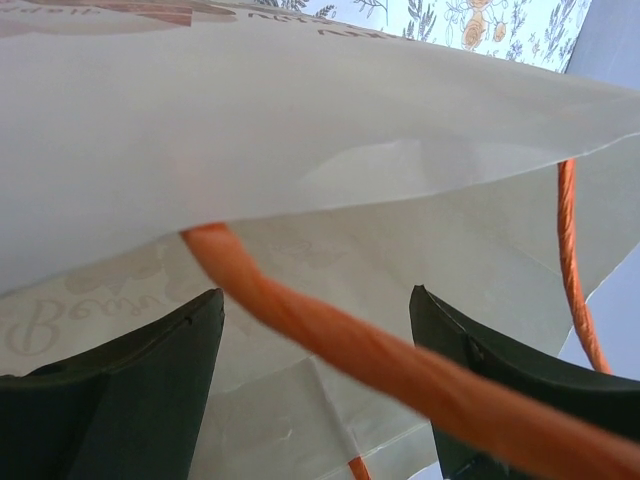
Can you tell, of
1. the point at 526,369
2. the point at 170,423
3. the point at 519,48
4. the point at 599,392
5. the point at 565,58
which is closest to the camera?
the point at 599,392

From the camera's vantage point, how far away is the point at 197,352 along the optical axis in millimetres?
116

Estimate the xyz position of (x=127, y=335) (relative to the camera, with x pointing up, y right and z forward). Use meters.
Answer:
(-0.022, -0.047, 0.095)

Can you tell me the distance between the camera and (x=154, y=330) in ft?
0.32

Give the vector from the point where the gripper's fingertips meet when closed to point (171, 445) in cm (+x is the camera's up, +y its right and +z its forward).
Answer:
(-3.1, -3.6, -5.2)

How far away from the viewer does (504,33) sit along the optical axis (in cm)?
40.3

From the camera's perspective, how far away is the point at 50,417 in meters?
0.05

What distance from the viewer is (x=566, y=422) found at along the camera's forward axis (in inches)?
2.16

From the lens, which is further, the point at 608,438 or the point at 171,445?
the point at 171,445

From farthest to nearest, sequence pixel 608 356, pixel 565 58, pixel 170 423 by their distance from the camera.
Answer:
pixel 608 356, pixel 565 58, pixel 170 423

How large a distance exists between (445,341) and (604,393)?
60 mm

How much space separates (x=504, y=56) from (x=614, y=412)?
46.6cm

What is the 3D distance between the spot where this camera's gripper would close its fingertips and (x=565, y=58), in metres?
0.50

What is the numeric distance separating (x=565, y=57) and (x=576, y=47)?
0.03 meters

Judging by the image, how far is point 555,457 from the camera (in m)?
0.06

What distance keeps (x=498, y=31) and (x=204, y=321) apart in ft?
1.40

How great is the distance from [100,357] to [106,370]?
0.01 metres

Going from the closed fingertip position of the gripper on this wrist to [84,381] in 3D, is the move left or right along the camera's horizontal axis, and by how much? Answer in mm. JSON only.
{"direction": "left", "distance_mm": 36}

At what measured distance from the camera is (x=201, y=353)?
120 mm

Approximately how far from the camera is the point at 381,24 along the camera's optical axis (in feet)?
1.08

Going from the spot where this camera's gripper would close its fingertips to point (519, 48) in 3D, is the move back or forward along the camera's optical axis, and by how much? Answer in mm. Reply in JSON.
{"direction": "forward", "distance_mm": 276}

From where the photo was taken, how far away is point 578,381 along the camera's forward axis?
0.06 metres

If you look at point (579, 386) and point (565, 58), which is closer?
point (579, 386)

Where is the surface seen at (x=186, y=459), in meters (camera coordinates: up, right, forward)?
(-0.060, -0.037, 0.109)

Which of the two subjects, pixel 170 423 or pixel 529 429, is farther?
pixel 170 423

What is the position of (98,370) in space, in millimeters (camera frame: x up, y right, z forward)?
(-23, -40, 70)
